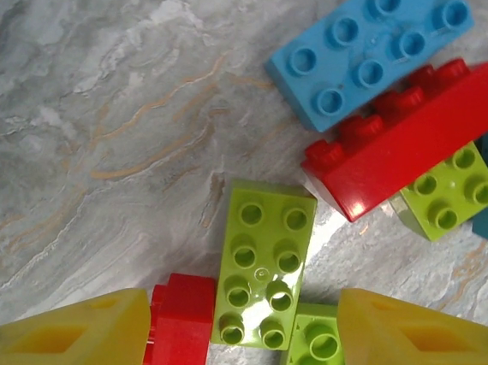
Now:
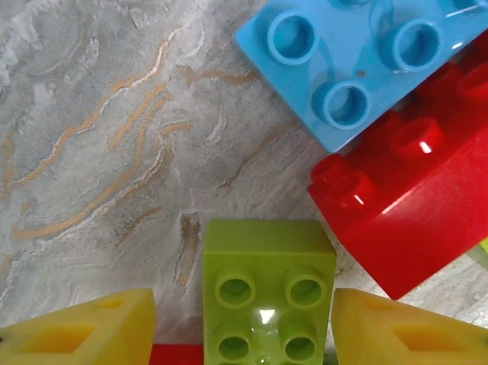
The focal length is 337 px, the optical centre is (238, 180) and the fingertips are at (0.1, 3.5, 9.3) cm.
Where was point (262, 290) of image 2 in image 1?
[268, 216]
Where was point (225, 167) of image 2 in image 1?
[248, 142]
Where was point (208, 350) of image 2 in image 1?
[225, 260]
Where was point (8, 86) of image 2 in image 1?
[113, 71]
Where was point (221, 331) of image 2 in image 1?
[237, 244]
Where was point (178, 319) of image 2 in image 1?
[197, 254]
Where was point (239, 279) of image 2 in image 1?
[255, 206]
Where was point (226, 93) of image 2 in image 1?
[255, 94]
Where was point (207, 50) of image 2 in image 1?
[246, 65]
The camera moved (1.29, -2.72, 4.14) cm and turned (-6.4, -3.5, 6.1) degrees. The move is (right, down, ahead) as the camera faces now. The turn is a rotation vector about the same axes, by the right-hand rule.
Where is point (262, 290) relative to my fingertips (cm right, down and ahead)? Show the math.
In image 1: (268, 216)
Lens distortion: small
Corrected for the turn = (268, 216) rotated by (6.4, 3.5, -6.1) degrees = (290, 174)
Parallax in y = 174 - 290 = -116 px
Pixels from centre = 174 - 180 = -6 px
Depth = (focal length * move down - pixels from centre * move ahead) / parallax = (337 * (-2.72) - (-6) * 4.14) / (-116) = (-916.64 - (-24.84)) / (-116) = -891.8 / (-116) = 7.7 cm
Right of the camera = (x - centre x) * depth / focal length = (262 - 238) * 7.7 / 337 = 0.5 cm
Down from the camera = (y - centre y) * depth / focal length = (290 - 180) * 7.7 / 337 = 2.5 cm
Offset = (right, down, depth) - fingertips = (0.5, 2.5, 7.7) - (0.1, 3.5, 9.3) = (0.4, -1.0, -1.6) cm
Between the fingers? maybe
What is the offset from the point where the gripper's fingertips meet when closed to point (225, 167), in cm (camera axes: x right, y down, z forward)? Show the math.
In image 1: (248, 142)
Lens distortion: small
Corrected for the turn = (248, 142) rotated by (6.4, 3.5, -6.1) degrees = (263, 101)
Parallax in y = 101 - 167 = -66 px
Pixels from centre = 101 - 180 = -79 px
Depth = (focal length * move down - pixels from centre * move ahead) / parallax = (337 * (-2.72) - (-79) * 4.14) / (-66) = (-916.64 - (-327.06)) / (-66) = -589.58 / (-66) = 8.9 cm
Right of the camera = (x - centre x) * depth / focal length = (225 - 238) * 8.9 / 337 = -0.3 cm
Down from the camera = (y - centre y) * depth / focal length = (167 - 180) * 8.9 / 337 = -0.3 cm
Offset = (right, down, depth) - fingertips = (-0.3, -0.3, 8.9) - (0.1, 3.5, 9.3) = (-0.4, -3.8, -0.4) cm
Between the fingers? no
